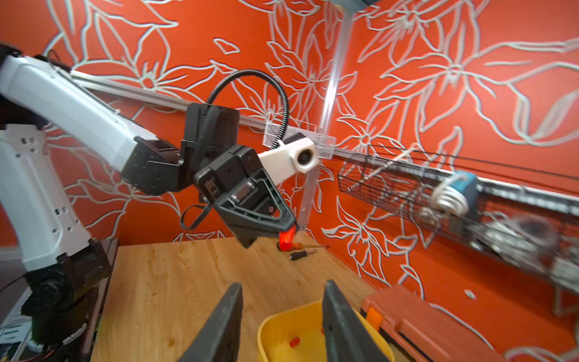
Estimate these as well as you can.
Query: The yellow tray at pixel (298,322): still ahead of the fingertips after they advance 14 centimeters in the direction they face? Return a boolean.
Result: True
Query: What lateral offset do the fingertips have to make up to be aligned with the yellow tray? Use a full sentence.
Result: Taken left-right from the claw, the yellow tray is located 3.1 centimeters to the right.
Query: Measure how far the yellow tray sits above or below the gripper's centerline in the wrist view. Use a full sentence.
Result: In the wrist view, the vertical jog that puts the tool tip in line with the yellow tray is 37.0 centimeters down.
